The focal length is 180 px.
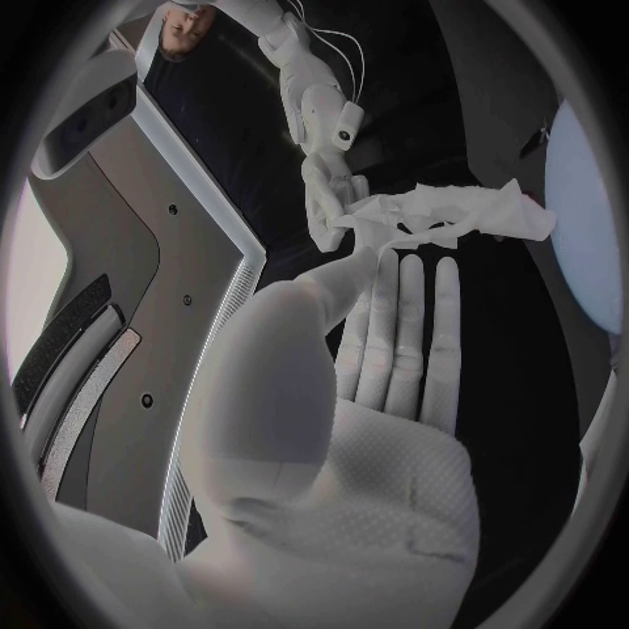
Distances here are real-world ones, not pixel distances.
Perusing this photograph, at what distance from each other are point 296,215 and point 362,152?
0.700 metres

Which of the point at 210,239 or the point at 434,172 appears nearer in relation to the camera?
the point at 434,172

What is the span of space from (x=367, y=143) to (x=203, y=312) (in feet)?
5.043

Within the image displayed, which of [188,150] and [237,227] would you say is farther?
[237,227]

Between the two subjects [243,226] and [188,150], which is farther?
[243,226]

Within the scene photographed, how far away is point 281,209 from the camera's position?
4.637 ft

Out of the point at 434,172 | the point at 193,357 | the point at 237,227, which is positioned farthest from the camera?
the point at 237,227

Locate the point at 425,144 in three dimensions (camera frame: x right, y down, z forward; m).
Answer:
(0.687, -0.869, 0.793)

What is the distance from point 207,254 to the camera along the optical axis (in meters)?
1.254

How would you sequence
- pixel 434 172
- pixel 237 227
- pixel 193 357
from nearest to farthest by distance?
pixel 434 172 → pixel 193 357 → pixel 237 227

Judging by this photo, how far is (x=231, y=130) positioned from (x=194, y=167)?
17.38 inches

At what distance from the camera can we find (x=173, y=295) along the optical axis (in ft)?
3.316

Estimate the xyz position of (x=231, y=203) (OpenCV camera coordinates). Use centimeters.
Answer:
(-79.9, -83.2, 140.5)

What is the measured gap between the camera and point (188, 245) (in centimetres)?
110.0

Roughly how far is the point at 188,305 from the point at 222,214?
28.17 inches

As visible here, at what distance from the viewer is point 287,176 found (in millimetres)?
1175

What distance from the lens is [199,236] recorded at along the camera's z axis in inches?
46.63

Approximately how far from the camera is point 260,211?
146.2cm

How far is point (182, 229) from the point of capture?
3.449 ft

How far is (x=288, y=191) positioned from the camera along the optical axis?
1276 mm

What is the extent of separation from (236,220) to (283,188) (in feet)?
1.806

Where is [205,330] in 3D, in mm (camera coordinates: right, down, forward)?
(-889, 98, 1233)

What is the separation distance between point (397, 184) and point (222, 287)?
4.988 feet
